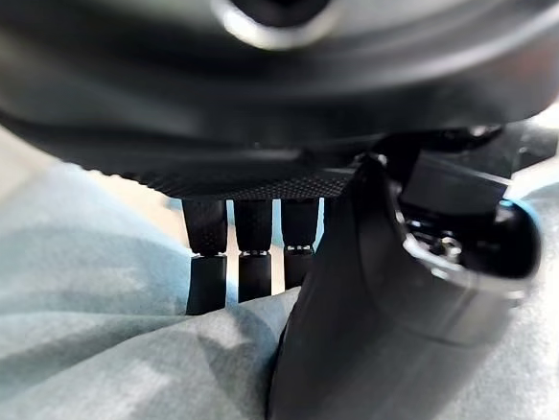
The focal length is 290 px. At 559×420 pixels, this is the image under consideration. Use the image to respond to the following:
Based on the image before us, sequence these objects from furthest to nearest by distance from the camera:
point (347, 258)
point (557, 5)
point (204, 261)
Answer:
point (204, 261) > point (347, 258) > point (557, 5)

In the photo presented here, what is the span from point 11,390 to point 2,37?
113 millimetres

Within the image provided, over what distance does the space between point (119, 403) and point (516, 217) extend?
0.112 metres

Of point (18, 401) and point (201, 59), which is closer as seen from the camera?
point (201, 59)

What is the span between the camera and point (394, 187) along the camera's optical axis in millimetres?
59

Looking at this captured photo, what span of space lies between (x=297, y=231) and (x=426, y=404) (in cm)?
8.5

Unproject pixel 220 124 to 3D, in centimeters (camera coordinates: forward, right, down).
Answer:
(5.3, -1.0, -1.5)

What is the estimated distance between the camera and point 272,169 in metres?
0.068

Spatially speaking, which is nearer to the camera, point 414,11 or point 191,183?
point 414,11

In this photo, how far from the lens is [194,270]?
0.441 ft

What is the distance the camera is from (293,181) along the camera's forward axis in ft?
0.265

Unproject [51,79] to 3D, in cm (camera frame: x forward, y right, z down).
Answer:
(4.7, -3.6, -2.0)

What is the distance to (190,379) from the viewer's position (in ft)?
0.287

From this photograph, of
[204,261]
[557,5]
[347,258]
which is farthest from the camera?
[204,261]

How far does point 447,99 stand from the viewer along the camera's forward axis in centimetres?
4.9

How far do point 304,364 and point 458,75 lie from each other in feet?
0.230

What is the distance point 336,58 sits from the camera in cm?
4.6

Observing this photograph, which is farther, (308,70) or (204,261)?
(204,261)

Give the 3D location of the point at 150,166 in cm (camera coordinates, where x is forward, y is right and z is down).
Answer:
(6.2, -2.7, -0.9)

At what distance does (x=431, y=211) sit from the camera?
0.200ft

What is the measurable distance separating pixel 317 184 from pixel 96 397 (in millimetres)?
90

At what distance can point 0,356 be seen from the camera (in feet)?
0.332

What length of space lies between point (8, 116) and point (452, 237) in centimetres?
8.8
